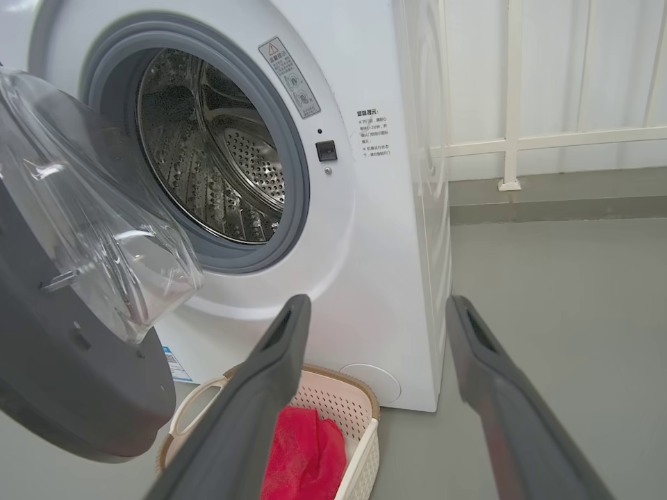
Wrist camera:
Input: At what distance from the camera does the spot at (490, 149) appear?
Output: It's about 105.5 centimeters away.
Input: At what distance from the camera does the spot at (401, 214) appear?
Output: It's about 37.8 centimeters away.
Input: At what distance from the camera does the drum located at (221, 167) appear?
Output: It's about 77.6 centimeters away.
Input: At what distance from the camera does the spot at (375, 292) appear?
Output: It's about 44.6 centimeters away.
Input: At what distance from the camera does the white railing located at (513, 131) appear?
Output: It's about 101.5 centimeters away.
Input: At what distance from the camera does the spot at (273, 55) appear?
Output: It's about 35.5 centimeters away.
